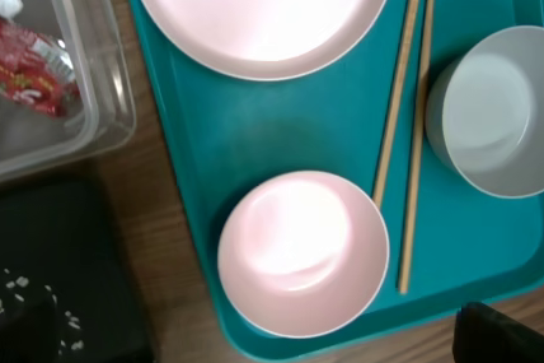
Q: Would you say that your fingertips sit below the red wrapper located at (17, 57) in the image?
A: yes
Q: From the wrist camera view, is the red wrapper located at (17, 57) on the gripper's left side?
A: yes
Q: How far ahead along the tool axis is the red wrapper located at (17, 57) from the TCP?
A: ~7.8 inches
